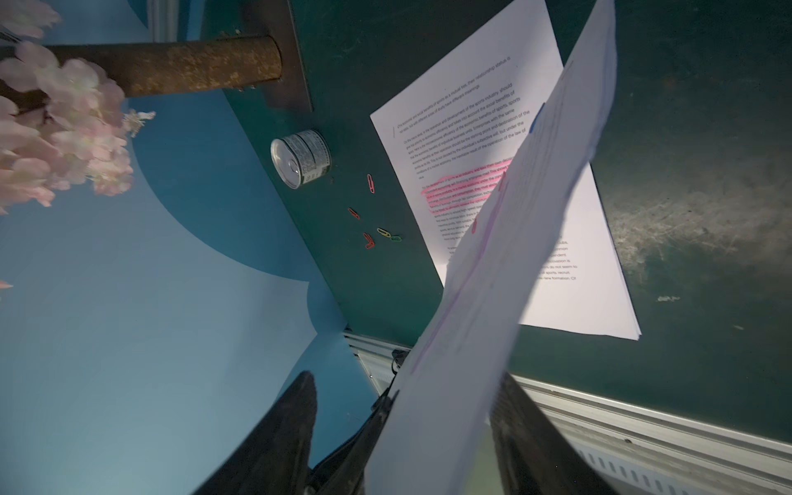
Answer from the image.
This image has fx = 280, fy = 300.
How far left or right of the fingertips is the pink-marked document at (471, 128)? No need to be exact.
73 millimetres right.
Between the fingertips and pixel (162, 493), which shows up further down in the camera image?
Pixel (162, 493).
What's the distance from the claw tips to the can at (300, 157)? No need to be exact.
Approximately 387 millimetres.
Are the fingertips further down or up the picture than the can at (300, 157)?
Down.
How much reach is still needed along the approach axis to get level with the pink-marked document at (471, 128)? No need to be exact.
Approximately 233 millimetres.
